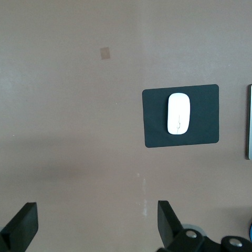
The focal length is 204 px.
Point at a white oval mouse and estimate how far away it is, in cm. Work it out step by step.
Position in the image: (178, 113)
Endpoints: (177, 134), (179, 93)
Apparent span = √((179 − 177)² + (134 − 93)²) = 41 px
Actual span ≈ 11.2 cm
Depth = focal length × actual span / apparent span = 204 × 11.2 / 41 = 55.7 cm
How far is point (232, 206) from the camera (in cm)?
59.7
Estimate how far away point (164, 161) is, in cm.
58.1
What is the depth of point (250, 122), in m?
0.552
